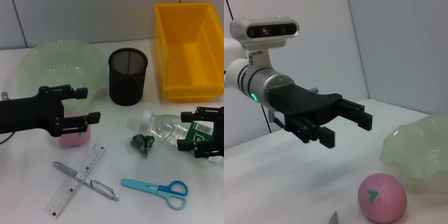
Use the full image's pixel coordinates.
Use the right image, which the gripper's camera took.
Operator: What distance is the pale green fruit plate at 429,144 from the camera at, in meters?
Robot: Roughly 0.54 meters.
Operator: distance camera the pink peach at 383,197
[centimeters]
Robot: The camera is 38 centimeters from the pink peach at 383,197.
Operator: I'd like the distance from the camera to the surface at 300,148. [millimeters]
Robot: Roughly 711 millimeters from the viewpoint.
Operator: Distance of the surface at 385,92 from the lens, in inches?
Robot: Depth: 35 inches.
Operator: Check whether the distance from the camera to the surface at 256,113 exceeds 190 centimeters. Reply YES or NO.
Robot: NO
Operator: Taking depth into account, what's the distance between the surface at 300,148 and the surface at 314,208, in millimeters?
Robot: 266 millimeters
